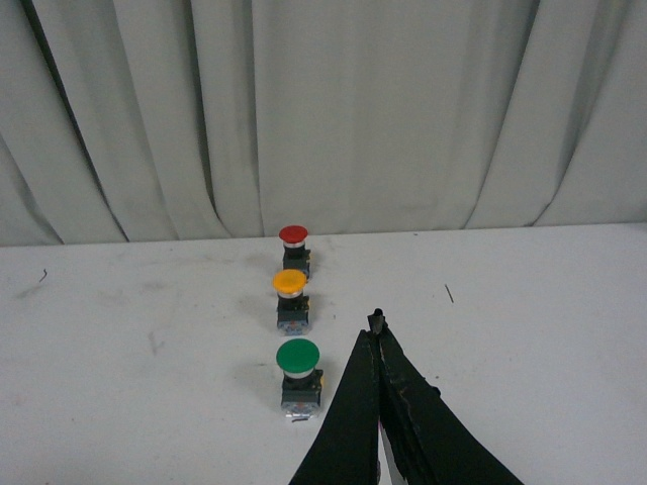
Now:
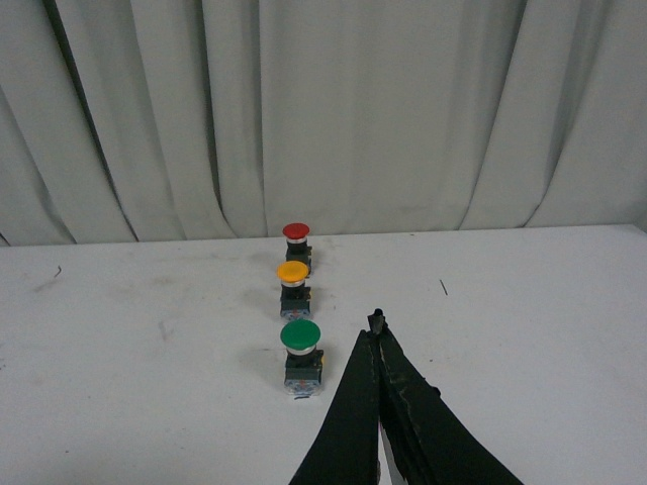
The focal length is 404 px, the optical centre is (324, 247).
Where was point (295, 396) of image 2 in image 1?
[293, 418]
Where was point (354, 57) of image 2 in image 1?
[355, 47]
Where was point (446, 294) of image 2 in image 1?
[452, 301]
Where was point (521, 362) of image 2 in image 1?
[532, 378]
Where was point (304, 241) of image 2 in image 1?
[302, 245]
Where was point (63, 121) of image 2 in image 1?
[42, 117]
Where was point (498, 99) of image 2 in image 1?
[510, 92]
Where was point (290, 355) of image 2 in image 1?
[287, 378]
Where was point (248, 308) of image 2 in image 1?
[243, 317]
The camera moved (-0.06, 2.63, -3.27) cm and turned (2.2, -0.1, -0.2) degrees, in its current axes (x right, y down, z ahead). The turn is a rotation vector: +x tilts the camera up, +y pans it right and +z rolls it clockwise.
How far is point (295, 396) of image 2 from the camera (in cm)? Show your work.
Same point in image 1: (293, 418)
Lens distortion: small
With the camera's turn undone = (293, 418) rotated by (-2.2, 0.1, 0.2) degrees = (293, 436)
Disparity in y = 436 - 396 = 40 px
Pixels from centre = 436 - 247 = 189 px
Depth = (focal length * move down - pixels from centre * move ahead) / disparity = (404 * 2.63 - 189 * (-3.27)) / 40 = (1062.52 - (-618.03)) / 40 = 1680.55 / 40 = 42.0 cm
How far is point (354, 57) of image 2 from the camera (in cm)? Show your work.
Same point in image 1: (355, 47)
Lens distortion: small
With the camera's turn undone = (355, 47) rotated by (-2.2, 0.1, 0.2) degrees = (356, 66)
Disparity in y = 66 - 57 = 9 px, too small to triangulate
Estimated depth: about 52.7 cm
